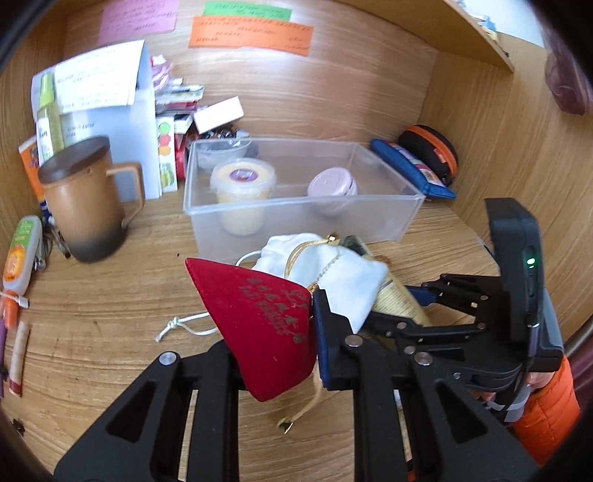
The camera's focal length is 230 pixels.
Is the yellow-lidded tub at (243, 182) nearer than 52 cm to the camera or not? yes
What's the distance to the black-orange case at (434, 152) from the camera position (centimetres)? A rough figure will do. 37 cm
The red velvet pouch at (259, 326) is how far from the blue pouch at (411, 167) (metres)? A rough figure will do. 0.41 m
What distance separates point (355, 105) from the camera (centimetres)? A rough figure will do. 40 cm
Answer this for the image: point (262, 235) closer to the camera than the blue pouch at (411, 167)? yes
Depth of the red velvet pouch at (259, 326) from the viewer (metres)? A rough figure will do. 0.08 m
